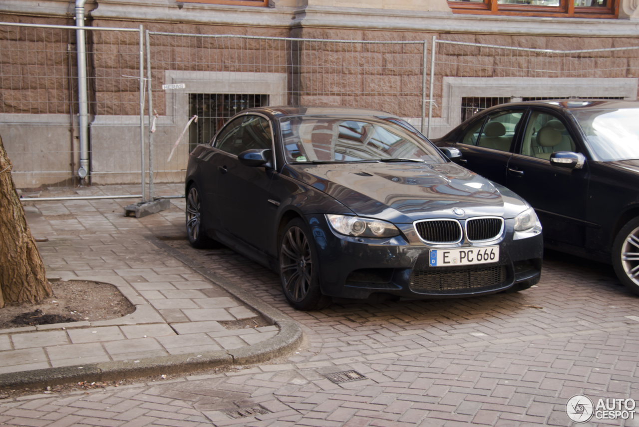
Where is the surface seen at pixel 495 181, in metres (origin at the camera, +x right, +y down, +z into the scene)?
(1.96, -0.36, 7.43)

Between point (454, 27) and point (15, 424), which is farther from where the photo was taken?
point (454, 27)

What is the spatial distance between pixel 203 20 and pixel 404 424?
10001 mm

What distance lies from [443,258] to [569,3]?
1183 cm

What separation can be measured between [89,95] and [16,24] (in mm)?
2678

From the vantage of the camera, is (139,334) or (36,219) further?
(36,219)

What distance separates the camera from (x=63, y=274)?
5938 millimetres

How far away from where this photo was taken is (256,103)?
1243cm

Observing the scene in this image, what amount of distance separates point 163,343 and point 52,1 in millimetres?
8797

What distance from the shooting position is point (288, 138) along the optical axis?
19.8ft

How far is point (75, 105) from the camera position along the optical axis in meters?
11.4

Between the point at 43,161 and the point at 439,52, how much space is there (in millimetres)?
7707

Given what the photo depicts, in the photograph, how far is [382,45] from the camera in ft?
41.3

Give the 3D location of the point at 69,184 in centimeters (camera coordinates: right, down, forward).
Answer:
(-418, -48, 1112)

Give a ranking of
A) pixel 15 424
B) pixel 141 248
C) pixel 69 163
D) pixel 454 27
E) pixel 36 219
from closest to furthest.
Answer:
pixel 15 424 → pixel 141 248 → pixel 36 219 → pixel 69 163 → pixel 454 27

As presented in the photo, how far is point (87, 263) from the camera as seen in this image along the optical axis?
256 inches

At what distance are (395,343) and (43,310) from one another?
102 inches

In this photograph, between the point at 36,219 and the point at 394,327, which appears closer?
the point at 394,327

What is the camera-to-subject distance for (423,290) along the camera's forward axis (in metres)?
4.95

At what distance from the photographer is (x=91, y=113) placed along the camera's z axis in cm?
1153

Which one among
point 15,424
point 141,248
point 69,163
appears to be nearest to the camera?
point 15,424

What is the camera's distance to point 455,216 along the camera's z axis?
16.4 feet

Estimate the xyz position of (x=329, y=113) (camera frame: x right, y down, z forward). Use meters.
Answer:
(0.09, -0.96, 6.41)
